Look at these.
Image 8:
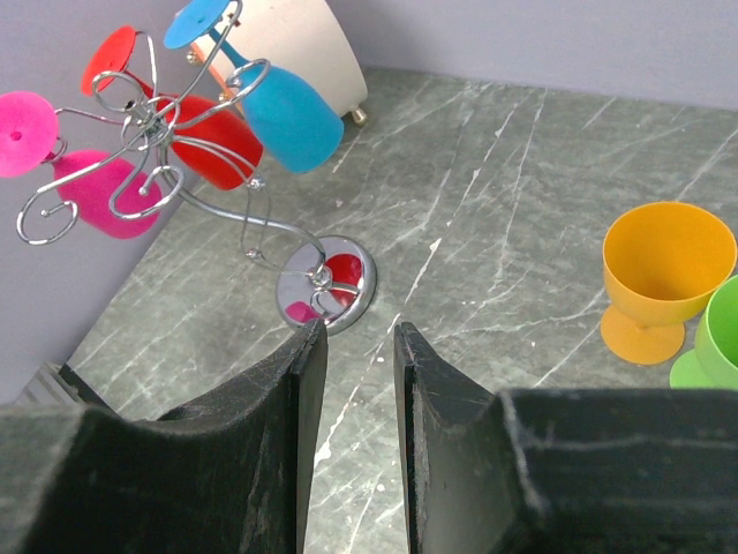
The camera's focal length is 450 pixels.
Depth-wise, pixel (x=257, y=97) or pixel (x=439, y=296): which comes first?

pixel (x=257, y=97)

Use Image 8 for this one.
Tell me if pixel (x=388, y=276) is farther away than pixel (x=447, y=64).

no

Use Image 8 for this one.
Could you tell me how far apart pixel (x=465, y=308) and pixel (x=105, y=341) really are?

around 597 mm

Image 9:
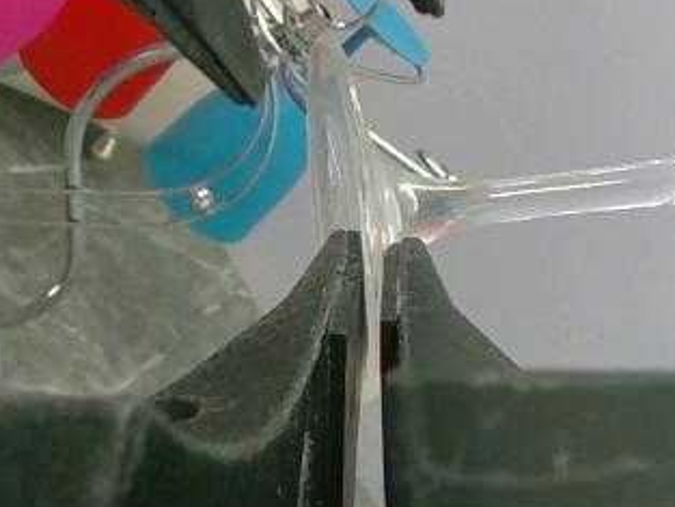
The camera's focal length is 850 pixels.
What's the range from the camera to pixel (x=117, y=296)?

around 715 mm

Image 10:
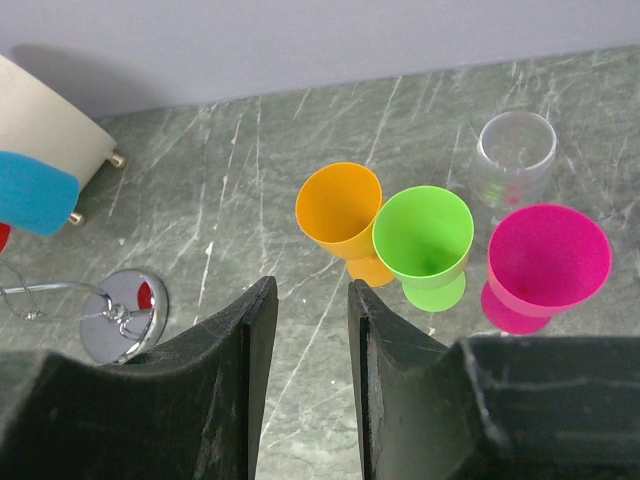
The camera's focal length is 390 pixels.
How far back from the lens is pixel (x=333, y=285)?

around 513 mm

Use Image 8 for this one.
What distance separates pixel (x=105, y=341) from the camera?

around 746 mm

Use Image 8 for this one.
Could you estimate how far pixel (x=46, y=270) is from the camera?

around 724 mm

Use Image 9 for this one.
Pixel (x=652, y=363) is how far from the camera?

around 729 mm

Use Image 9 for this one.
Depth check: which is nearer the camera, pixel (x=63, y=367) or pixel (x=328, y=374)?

pixel (x=328, y=374)

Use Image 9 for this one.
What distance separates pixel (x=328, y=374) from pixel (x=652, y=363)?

around 701 mm

